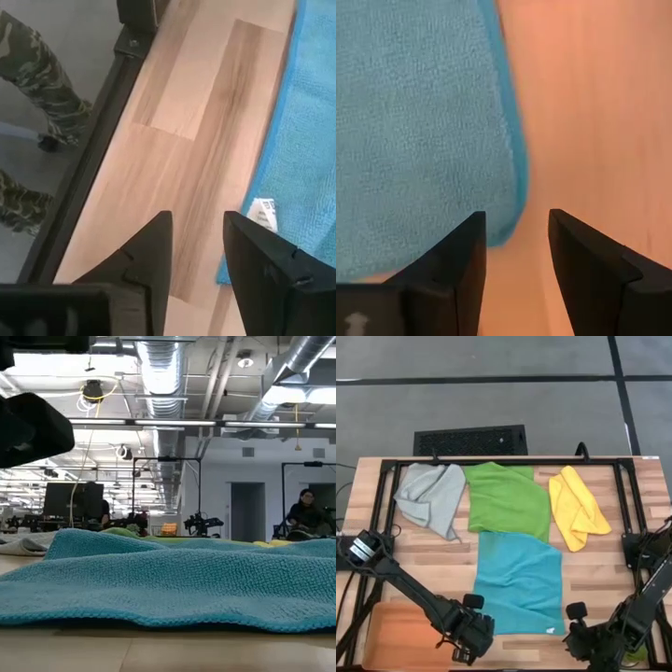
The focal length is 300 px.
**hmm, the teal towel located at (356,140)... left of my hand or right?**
left

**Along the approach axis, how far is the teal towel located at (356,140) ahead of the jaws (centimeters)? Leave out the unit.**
1.7

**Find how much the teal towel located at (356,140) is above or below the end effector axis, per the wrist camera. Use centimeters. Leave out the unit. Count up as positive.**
2.7

